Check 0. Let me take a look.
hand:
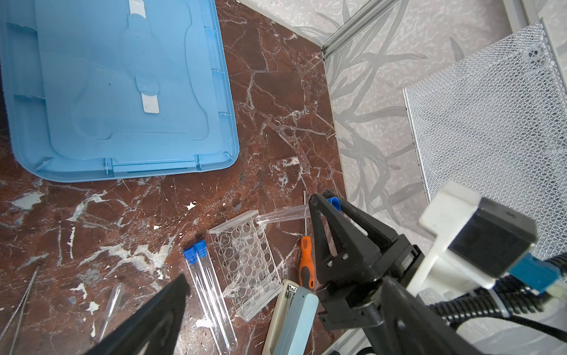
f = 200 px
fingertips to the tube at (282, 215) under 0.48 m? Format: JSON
{"result": true}
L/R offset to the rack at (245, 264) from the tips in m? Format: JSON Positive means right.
{"right_m": -0.059}
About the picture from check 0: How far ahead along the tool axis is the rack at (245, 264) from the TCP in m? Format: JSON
{"result_m": 0.177}
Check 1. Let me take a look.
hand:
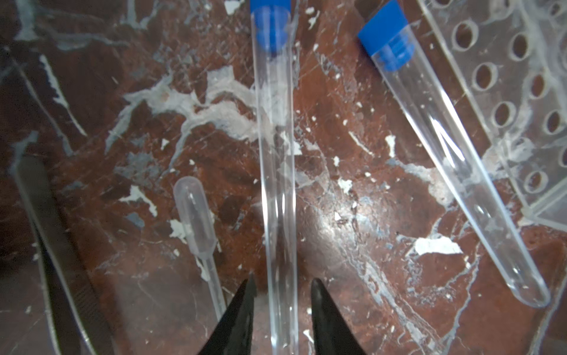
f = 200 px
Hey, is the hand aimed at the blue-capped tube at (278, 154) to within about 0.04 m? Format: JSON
{"result": false}
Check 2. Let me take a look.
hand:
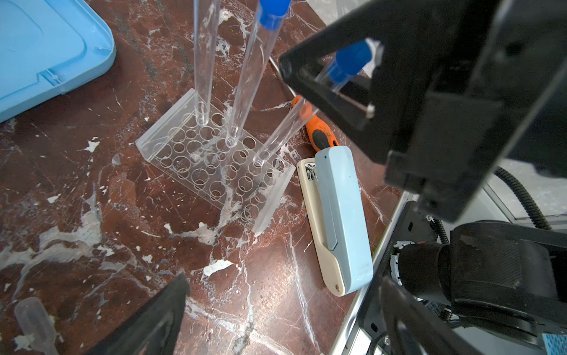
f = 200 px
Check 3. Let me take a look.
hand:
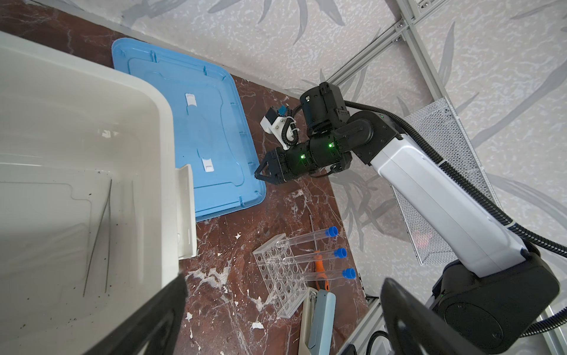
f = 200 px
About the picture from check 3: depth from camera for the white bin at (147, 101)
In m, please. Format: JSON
{"result_m": 0.198}
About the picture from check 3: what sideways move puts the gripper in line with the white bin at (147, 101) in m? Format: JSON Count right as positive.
{"right_m": -0.132}
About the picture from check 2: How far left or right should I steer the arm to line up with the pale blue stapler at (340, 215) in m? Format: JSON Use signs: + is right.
{"right_m": 0.061}
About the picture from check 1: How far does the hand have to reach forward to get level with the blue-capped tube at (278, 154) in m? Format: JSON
{"result_m": 0.026}
